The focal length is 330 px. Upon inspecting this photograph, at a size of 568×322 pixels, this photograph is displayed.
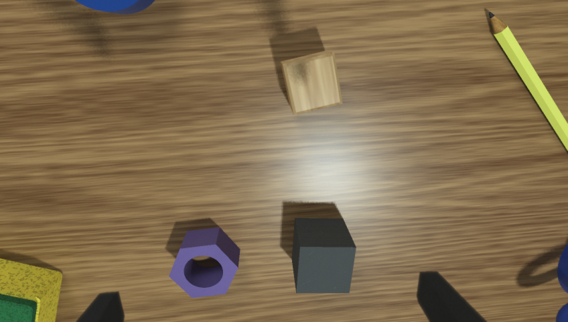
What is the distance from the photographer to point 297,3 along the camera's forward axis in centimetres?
17.9

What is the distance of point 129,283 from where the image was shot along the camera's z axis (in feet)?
0.767

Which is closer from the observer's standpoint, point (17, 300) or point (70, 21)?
point (70, 21)

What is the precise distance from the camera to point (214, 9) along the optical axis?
177mm

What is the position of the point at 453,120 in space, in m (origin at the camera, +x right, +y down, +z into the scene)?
(0.107, -0.026, 0.207)

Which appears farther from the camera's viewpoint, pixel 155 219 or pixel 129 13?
pixel 155 219

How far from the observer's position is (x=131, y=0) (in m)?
0.157

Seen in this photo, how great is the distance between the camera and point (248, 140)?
20.3 cm

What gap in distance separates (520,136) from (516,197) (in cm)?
4.5

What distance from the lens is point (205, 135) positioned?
20.1cm

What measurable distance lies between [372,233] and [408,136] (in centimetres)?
7.2

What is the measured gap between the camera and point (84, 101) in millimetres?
189

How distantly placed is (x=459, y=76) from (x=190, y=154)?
0.170 meters

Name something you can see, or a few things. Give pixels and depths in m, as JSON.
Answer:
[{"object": "nut", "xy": [202, 276], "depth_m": 0.224}, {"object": "block", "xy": [322, 255], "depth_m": 0.195}, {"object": "pencil", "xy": [530, 77], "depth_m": 0.193}, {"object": "cube", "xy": [312, 82], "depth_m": 0.167}]

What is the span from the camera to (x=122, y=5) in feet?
0.515

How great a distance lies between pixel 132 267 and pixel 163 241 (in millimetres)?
31

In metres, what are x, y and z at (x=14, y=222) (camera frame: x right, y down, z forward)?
(-0.174, 0.040, 0.212)
